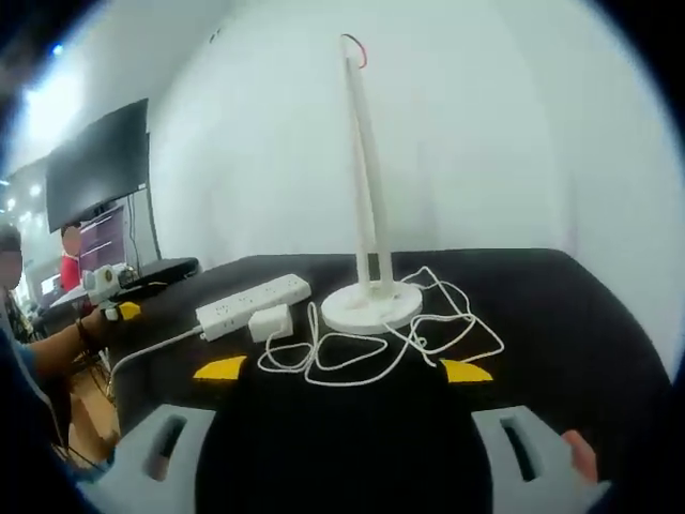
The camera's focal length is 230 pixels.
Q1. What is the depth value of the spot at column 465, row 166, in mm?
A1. about 469 mm

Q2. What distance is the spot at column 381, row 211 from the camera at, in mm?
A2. about 296 mm

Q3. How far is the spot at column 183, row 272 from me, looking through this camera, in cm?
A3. about 125.2 cm

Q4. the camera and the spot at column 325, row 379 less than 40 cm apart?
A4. yes

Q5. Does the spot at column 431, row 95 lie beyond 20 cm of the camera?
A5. yes

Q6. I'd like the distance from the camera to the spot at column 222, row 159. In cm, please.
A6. about 93.0 cm

